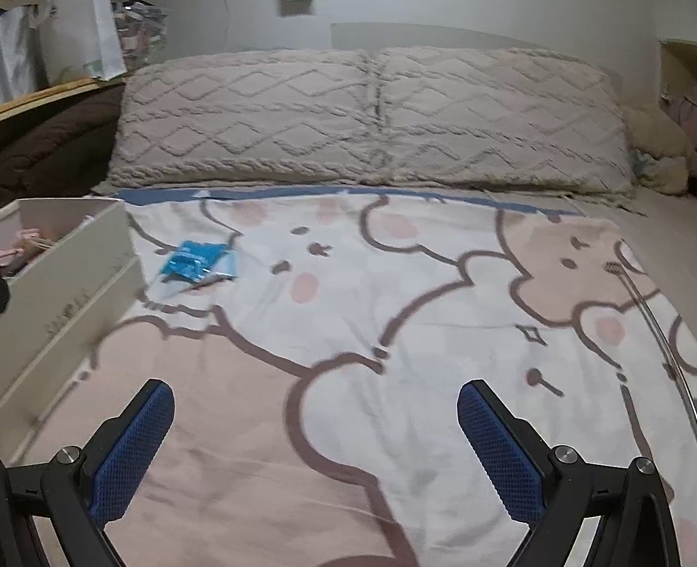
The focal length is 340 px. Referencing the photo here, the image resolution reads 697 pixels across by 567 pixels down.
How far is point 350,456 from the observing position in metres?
0.188

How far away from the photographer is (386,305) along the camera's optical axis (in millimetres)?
313

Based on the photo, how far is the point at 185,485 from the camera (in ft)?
0.543

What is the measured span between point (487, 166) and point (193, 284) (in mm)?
589

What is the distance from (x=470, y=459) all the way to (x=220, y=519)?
0.512 feet

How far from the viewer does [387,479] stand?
0.175 meters

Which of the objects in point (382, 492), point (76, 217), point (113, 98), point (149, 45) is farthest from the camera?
point (149, 45)

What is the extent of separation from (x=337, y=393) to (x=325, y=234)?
237 mm

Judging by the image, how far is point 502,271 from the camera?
0.363 m

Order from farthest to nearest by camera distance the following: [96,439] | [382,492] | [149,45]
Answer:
[149,45] → [382,492] → [96,439]

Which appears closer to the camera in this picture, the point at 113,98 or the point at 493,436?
the point at 493,436

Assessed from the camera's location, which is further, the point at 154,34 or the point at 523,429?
the point at 154,34

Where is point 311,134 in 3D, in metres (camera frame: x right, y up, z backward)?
(-0.071, 0.308, -0.648)

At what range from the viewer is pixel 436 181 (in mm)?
643

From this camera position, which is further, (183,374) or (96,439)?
(183,374)

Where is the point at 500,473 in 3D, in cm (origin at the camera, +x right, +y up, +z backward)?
(4.3, -5.2, -7.6)

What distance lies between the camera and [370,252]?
38.8cm

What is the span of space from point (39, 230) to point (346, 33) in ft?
3.579

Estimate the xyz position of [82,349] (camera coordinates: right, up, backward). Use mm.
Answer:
(-257, -65, -249)

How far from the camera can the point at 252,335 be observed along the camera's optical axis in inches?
11.06

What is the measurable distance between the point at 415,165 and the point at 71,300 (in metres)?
0.634

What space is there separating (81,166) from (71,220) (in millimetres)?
419

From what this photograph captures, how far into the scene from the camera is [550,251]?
39.3cm
